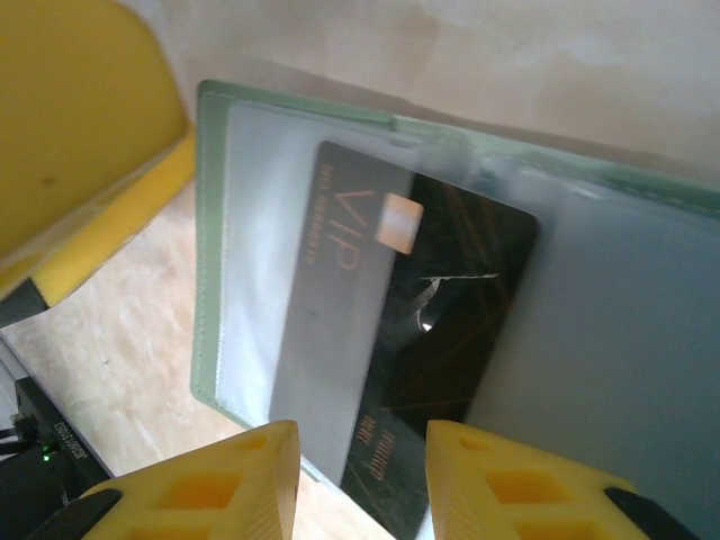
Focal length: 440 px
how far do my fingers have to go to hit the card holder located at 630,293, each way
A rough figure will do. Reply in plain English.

0.05 m to the right, 0.04 m up and 0.00 m back.

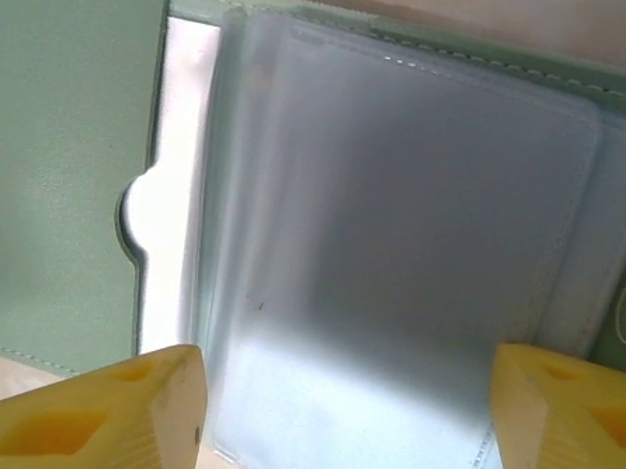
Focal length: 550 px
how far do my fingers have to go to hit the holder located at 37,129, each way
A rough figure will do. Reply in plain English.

0.07 m to the left, 0.03 m up and 0.05 m forward.

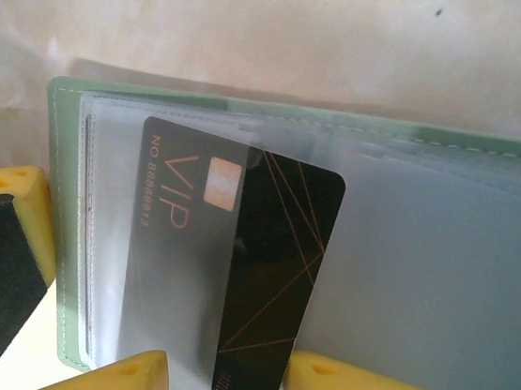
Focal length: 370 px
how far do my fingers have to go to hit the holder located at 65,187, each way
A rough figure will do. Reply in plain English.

0.05 m to the left, 0.03 m up and 0.05 m forward.

